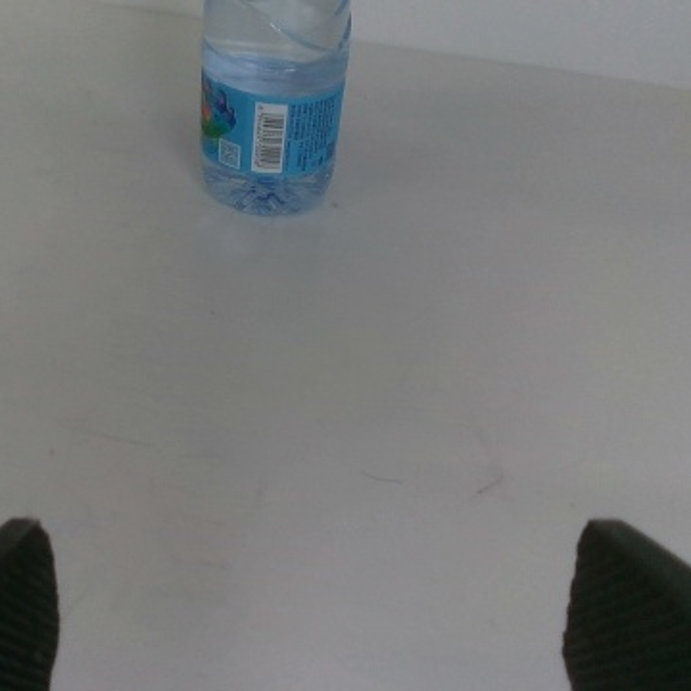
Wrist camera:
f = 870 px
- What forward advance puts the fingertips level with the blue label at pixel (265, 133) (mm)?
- Still 279 millimeters.
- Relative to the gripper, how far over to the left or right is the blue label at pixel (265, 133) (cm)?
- Just about 1.1 centimeters left.
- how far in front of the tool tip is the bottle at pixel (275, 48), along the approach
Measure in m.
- The bottle at pixel (275, 48) is 0.281 meters ahead.
